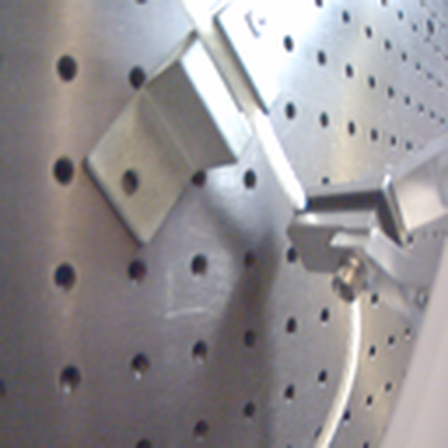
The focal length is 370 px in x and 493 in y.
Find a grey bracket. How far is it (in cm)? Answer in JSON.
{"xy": [183, 120], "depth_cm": 11.8}
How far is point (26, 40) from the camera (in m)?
0.10
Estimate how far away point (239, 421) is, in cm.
15.2
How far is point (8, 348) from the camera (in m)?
0.10
